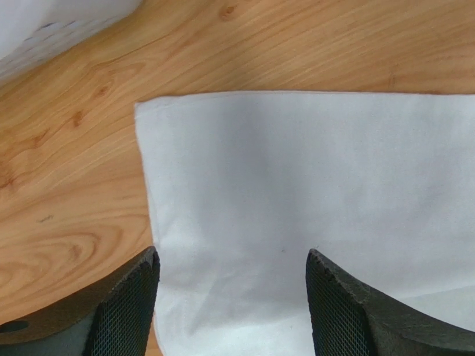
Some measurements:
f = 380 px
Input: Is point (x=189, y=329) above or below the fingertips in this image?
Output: Point (x=189, y=329) appears below the fingertips in the image.
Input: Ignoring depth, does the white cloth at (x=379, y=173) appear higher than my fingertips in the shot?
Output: Yes.
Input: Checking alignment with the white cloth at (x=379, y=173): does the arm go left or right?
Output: Right, judging by the image.
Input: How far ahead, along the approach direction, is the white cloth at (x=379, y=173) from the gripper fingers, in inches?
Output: 1.5 in.
